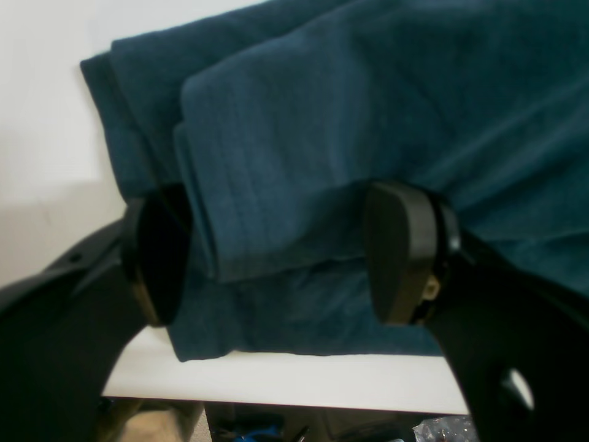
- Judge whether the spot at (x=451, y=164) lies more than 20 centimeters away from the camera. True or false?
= false
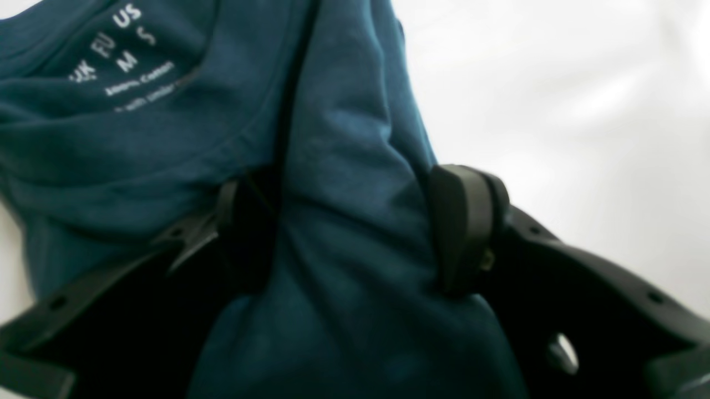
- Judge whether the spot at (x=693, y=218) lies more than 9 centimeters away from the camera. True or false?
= true
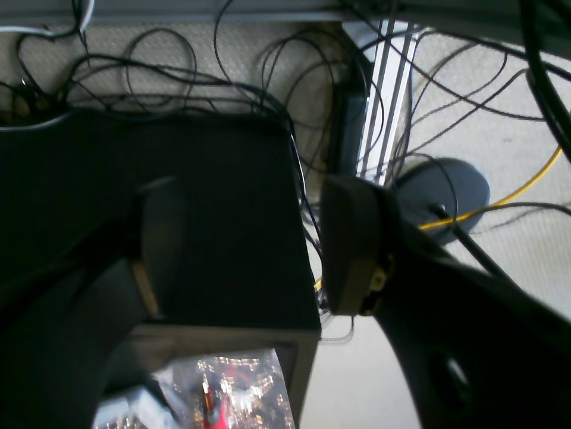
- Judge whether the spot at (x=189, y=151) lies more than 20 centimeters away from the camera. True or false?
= true
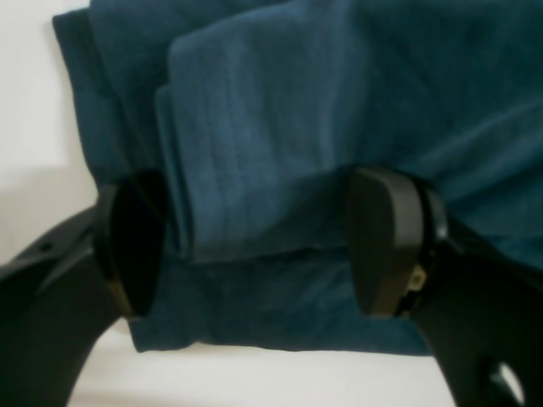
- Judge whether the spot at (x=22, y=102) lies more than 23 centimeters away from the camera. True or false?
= false
